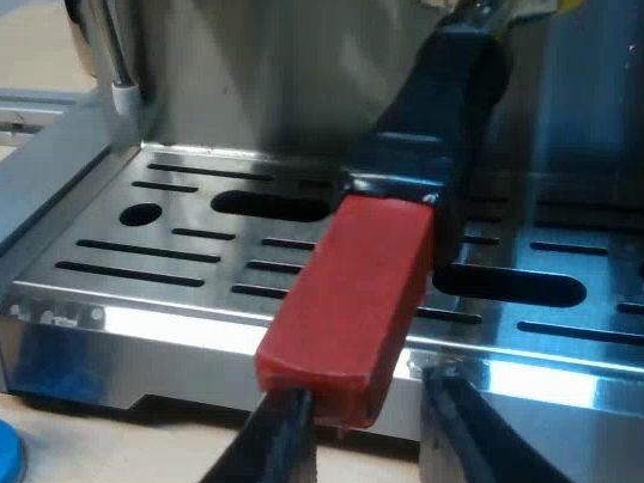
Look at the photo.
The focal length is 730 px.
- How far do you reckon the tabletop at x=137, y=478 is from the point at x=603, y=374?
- Close to 180mm.
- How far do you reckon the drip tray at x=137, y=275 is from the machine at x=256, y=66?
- Close to 113mm.
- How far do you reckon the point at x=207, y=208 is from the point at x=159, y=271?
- Close to 47mm.
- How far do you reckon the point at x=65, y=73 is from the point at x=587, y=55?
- Close to 462mm.
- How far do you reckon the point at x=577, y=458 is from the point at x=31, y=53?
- Close to 597mm.
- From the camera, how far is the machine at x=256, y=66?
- Estimated at 344mm.
